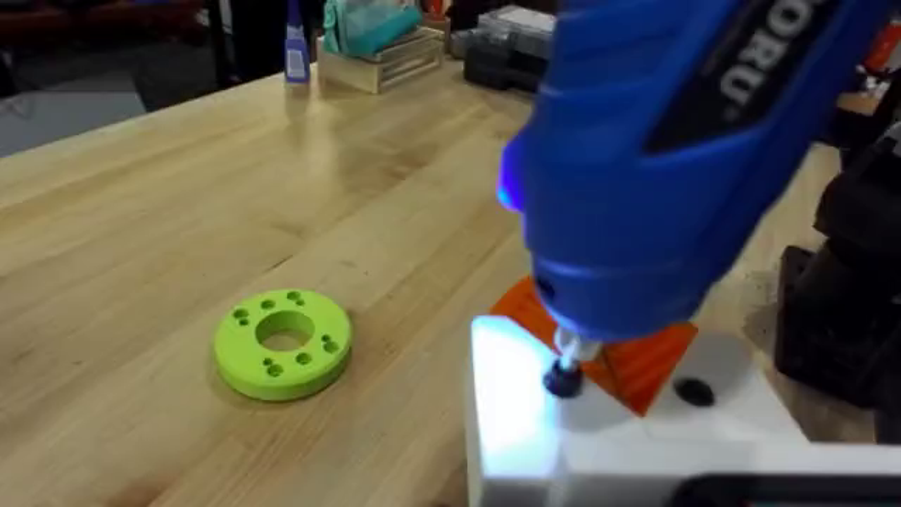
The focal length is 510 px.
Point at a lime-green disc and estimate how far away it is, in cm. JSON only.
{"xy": [276, 375], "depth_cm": 32.6}
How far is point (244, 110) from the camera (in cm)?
65.8
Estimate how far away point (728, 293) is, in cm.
48.3
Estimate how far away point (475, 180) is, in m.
0.589
